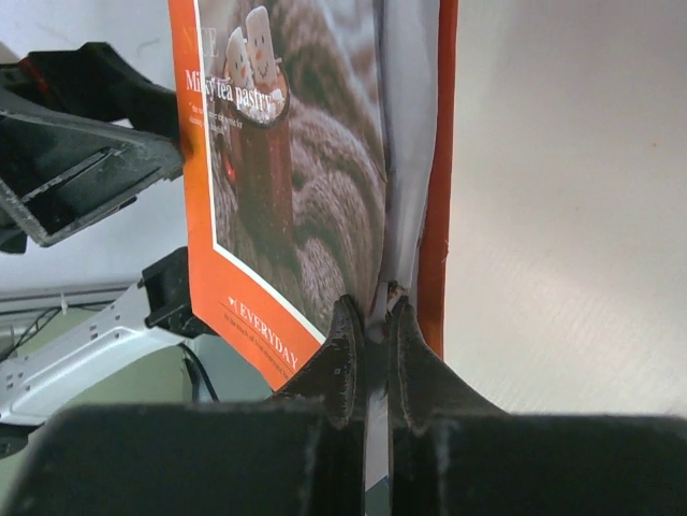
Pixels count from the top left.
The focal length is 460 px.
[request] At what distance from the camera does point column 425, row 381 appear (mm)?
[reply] 83 mm
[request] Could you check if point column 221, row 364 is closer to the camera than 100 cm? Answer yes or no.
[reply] yes
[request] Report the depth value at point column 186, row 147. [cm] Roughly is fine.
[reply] 24 cm
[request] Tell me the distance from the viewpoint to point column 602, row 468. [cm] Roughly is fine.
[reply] 3 cm
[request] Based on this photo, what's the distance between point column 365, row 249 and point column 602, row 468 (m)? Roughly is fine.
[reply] 0.10 m
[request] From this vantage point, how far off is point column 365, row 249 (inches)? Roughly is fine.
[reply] 5 in
